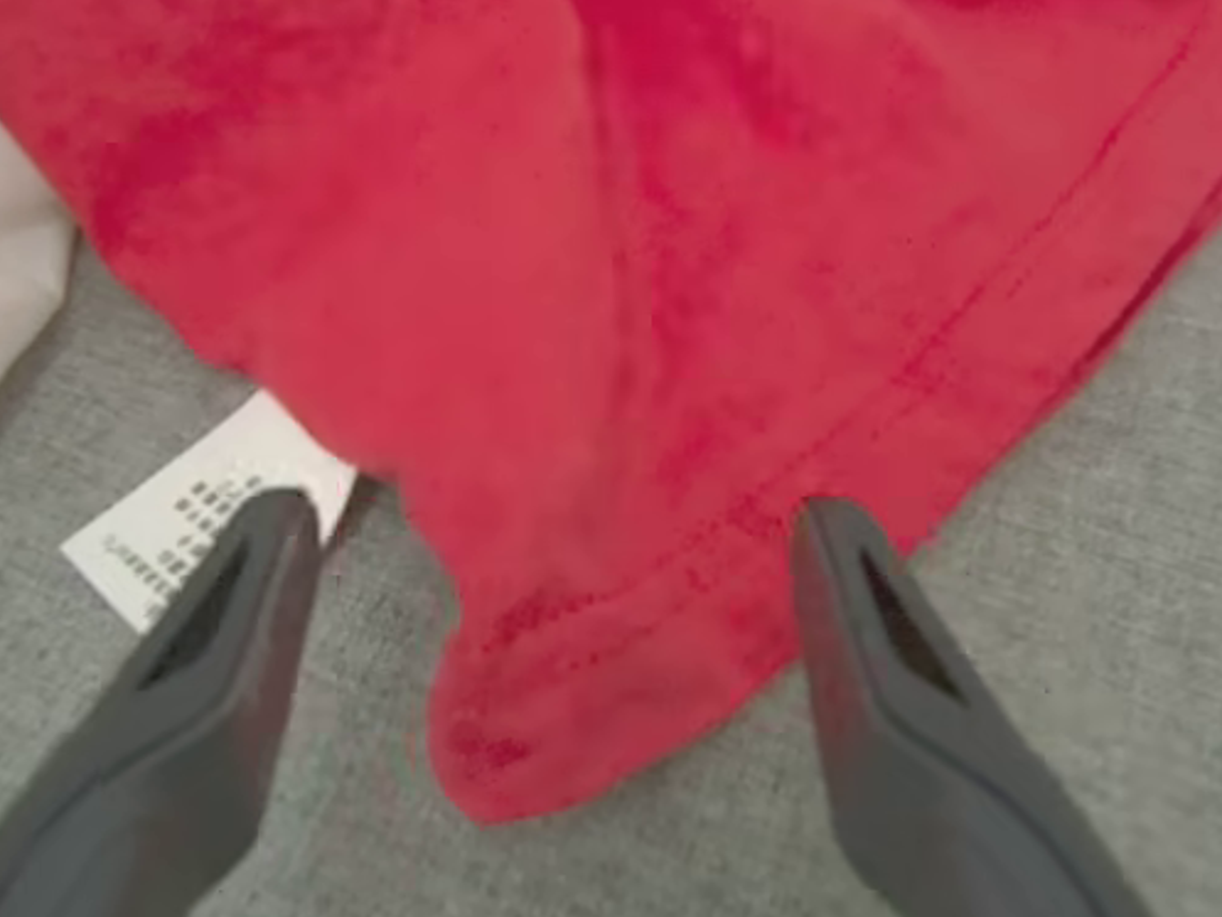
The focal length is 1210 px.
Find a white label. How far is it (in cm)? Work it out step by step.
Position in the image: (141, 547)
Endpoints: (110, 606), (318, 445)
Size in pixels = sqrt((318 - 110)^2 + (606 - 445)^2) = 263 px
Actual size: about 3.3 cm
Depth = focal length * actual size / size in pixels = 1210 * 3.3 / 263 = 15.2 cm
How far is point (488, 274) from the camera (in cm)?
14.9
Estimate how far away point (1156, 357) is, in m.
0.159
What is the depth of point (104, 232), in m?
0.154
